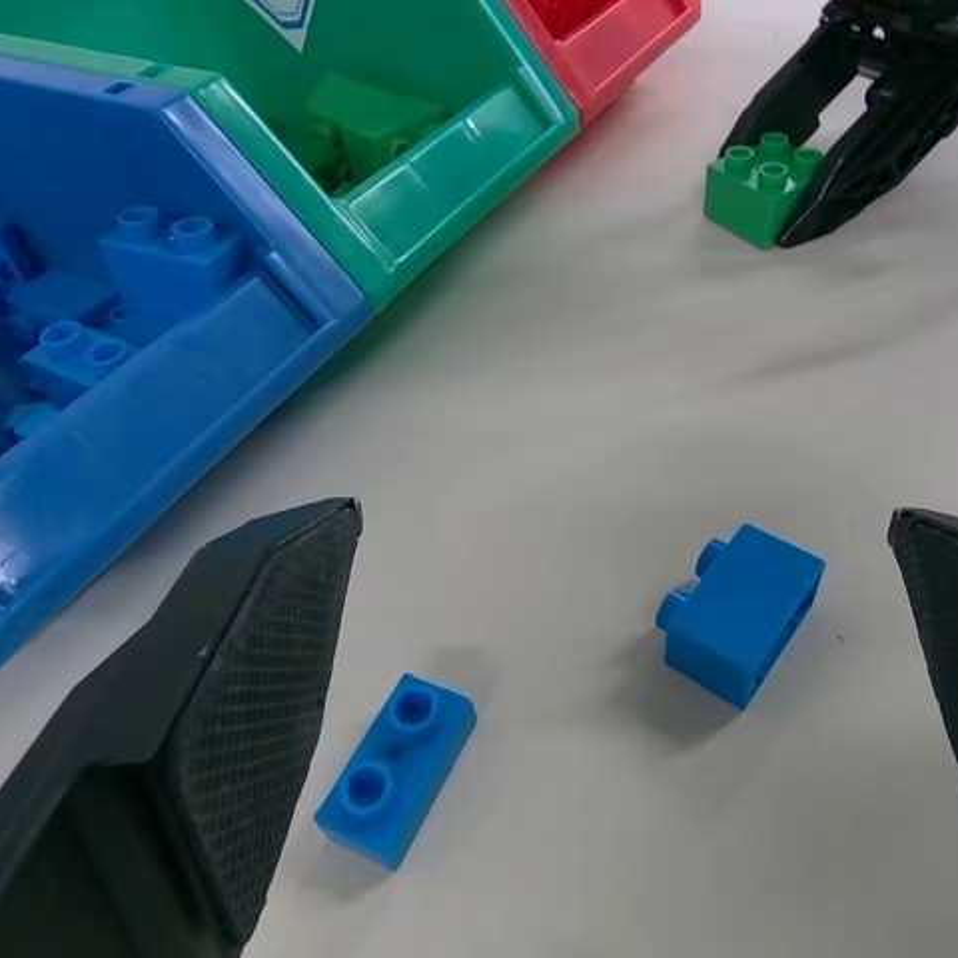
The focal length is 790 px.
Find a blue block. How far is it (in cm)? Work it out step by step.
Location: (376, 809)
Endpoints: (353, 849), (439, 687)
Size in pixels = √((439 − 353)² + (849 − 687)²) = 183 px
Physical size ≈ 3.2 cm
Depth = focal length × physical size / size in pixels = 790 × 3.2 / 183 = 13.8 cm
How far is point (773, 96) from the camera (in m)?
0.285
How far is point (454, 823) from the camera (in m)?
0.145
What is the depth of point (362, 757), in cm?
14.7
